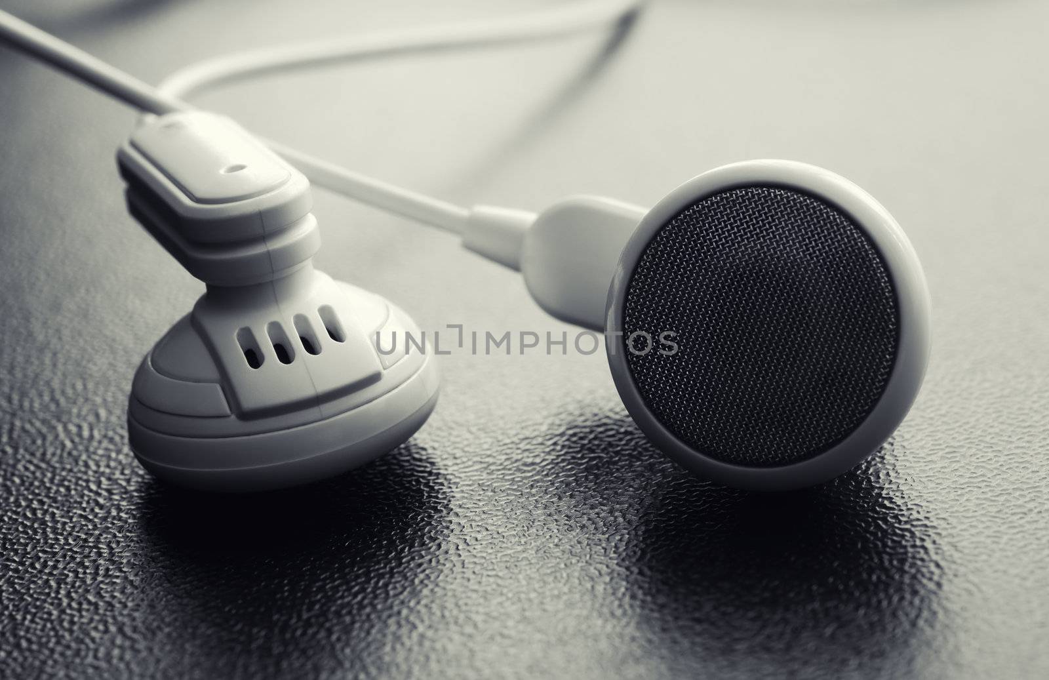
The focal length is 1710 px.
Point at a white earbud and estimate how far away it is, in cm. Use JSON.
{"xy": [739, 315], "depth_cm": 8.6}
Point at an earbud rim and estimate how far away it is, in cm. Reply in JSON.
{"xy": [901, 286], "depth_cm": 8.4}
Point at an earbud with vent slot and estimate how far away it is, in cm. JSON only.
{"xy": [259, 323], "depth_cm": 8.9}
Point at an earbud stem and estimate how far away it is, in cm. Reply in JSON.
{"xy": [559, 251], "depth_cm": 9.9}
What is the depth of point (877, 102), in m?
0.148
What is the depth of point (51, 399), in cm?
10.3
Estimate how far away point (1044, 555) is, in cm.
8.4
